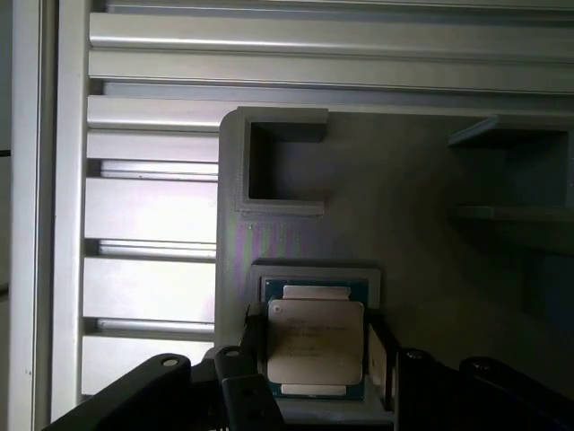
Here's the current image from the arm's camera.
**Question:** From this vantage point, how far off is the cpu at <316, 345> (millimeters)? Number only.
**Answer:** 156

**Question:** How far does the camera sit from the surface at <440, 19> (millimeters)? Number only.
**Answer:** 170

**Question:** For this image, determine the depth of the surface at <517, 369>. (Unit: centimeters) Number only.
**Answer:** 16.8

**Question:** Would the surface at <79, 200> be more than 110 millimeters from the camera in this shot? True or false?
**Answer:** True.

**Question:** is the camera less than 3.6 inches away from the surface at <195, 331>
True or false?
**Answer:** False.

